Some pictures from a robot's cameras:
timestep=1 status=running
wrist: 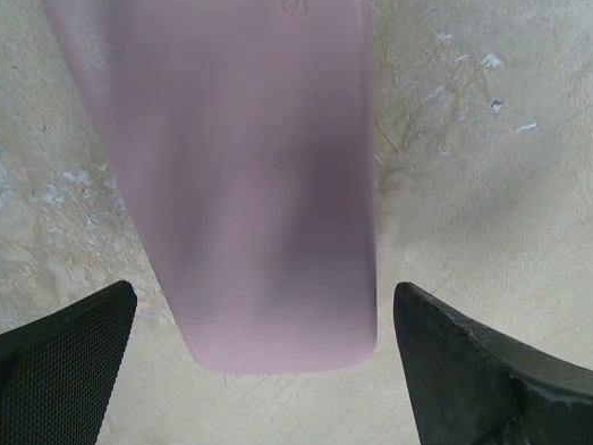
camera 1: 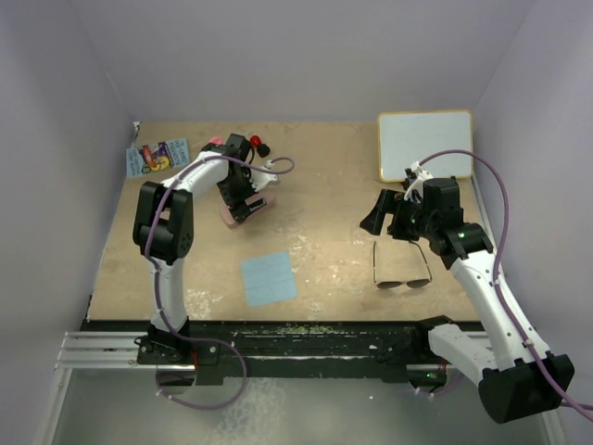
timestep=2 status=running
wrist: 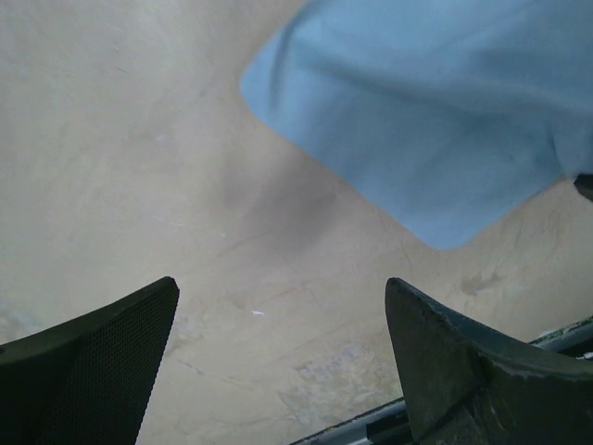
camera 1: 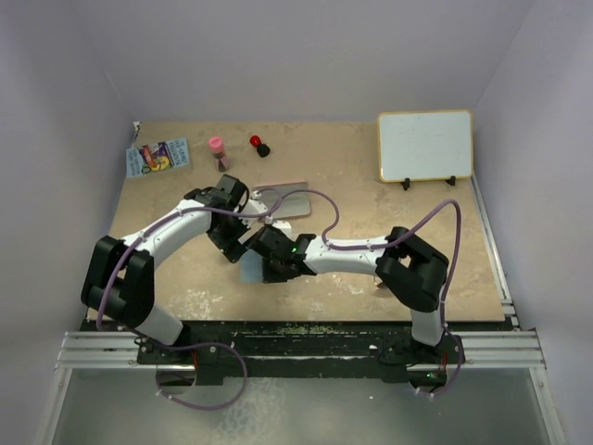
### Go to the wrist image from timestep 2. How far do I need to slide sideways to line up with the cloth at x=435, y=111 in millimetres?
right by 65 mm

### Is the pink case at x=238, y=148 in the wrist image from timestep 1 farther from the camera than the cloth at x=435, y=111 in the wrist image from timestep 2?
no

